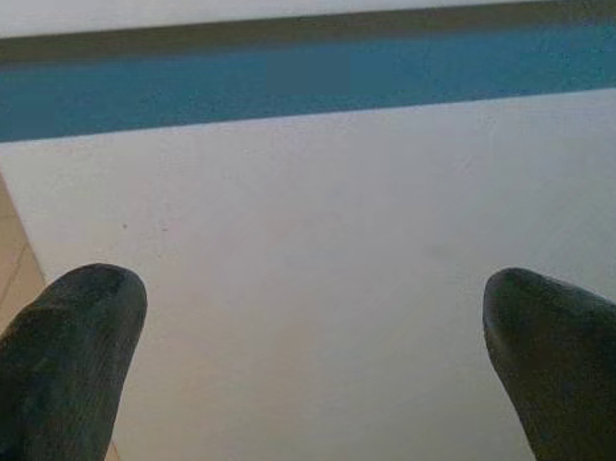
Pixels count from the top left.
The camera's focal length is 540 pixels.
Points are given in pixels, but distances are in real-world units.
[INFO] measured distance the point at (110, 304) to the point at (103, 98): 0.130 m
[INFO] the point at (110, 304) distance from lens: 0.084 m
[INFO] front-most of the point at (103, 98), the point at (97, 231): the point at (103, 98)
[INFO] depth to the point at (208, 169): 0.219 m
[INFO] range to the point at (569, 131): 0.235 m
[INFO] the point at (413, 60) camera depth: 0.201 m
